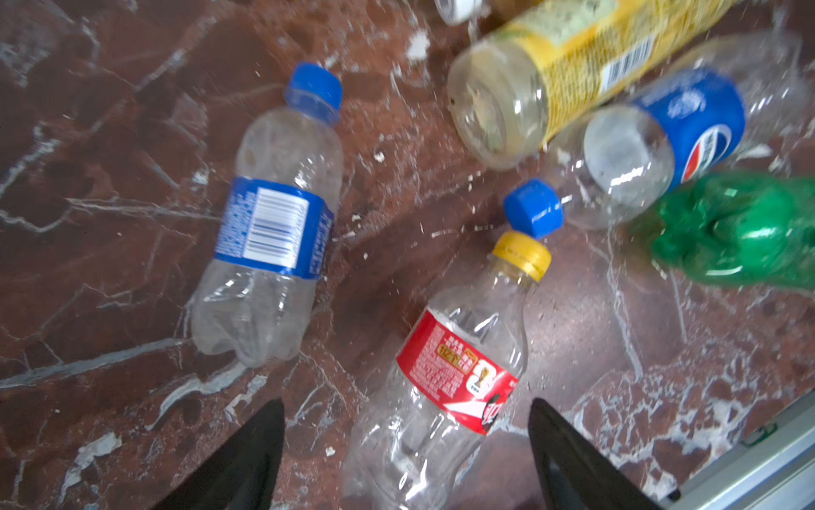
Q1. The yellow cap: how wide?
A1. 0.7 inches

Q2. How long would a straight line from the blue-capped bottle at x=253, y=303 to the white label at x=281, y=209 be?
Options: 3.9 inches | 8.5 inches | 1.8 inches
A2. 1.8 inches

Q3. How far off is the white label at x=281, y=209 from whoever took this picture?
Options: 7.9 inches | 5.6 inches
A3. 5.6 inches

